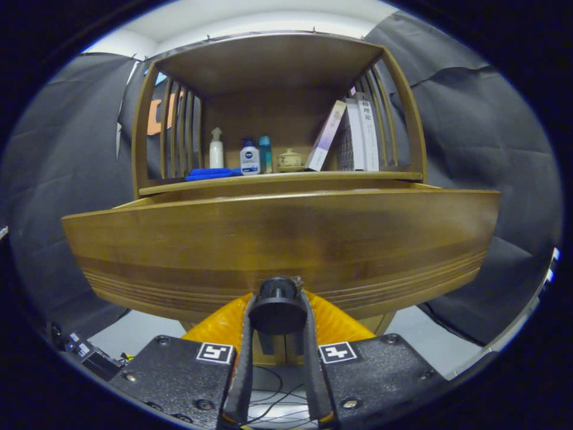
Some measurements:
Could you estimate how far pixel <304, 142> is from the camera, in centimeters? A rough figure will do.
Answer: 60 centimeters
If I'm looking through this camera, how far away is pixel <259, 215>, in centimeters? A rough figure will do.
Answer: 12 centimeters
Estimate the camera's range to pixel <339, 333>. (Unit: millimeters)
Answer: 80 millimeters
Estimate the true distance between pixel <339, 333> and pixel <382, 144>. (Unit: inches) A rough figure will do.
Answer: 19 inches
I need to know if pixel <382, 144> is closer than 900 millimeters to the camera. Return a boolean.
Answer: true
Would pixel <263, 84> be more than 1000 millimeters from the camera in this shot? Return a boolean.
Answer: false
